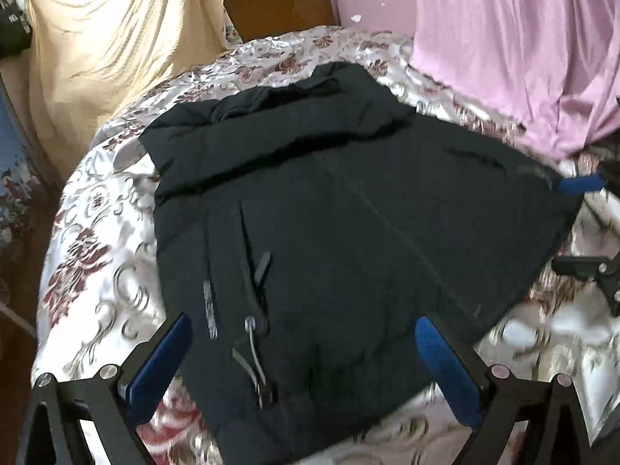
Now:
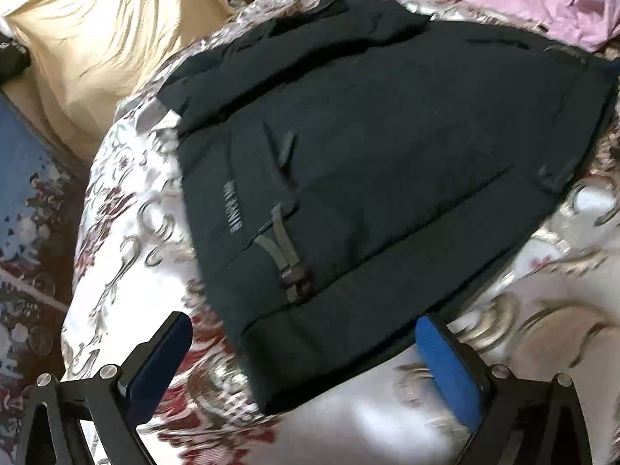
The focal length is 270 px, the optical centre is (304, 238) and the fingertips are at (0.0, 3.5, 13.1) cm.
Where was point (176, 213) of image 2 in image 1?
[150, 286]
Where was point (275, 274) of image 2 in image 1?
[248, 386]
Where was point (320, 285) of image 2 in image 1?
[283, 396]
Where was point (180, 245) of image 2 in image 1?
[153, 319]
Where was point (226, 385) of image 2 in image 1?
[202, 455]
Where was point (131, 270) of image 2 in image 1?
[108, 336]
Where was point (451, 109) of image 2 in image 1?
[414, 238]
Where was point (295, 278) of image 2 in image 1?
[264, 391]
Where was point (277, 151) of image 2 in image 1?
[253, 264]
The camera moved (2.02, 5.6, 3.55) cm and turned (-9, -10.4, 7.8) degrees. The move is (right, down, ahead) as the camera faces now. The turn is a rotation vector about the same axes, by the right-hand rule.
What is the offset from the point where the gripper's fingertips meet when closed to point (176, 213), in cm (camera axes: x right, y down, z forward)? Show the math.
In image 1: (150, 286)
Lens distortion: too large to triangulate
Estimated depth ≈ 26.2 cm
Right of the camera ≈ -13.5 cm
Down from the camera ≈ -2.6 cm
From the fingertips = (right, down, depth) - fingertips = (-13.5, -2.6, 26.2) - (0.0, 3.5, 13.1) = (-13.5, -6.1, 13.1) cm
Would the fingertips close on that exact spot? no
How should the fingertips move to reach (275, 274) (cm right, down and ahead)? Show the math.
In image 1: (248, 386)
Lens distortion: too large to triangulate
Estimated depth ≈ 13.6 cm
Right of the camera = (x - centre x) · depth / focal length = (275 - 304) · 13.6 / 270 = -1.5 cm
Down from the camera = (y - centre y) · depth / focal length = (274 - 238) · 13.6 / 270 = 1.8 cm
From the fingertips = (right, down, depth) - fingertips = (-1.5, 1.8, 13.6) - (0.0, 3.5, 13.1) = (-1.5, -1.7, 0.5) cm
Would the fingertips close on that exact spot? maybe
